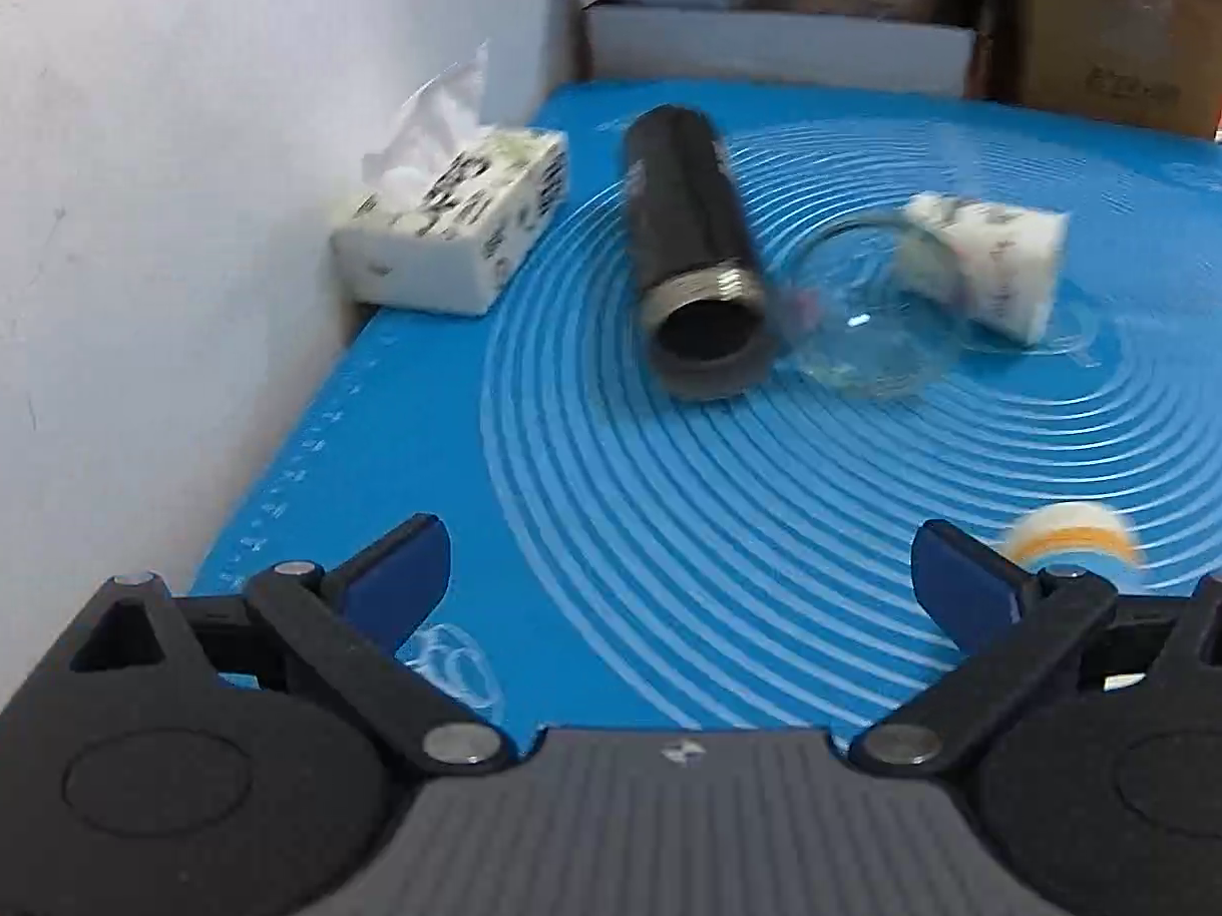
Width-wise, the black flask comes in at 5.5 cm.
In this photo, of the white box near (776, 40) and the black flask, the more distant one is the white box.
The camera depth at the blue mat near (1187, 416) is 31.3 cm.
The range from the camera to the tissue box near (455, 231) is 35.7 cm.
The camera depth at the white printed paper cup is 33.8 cm.
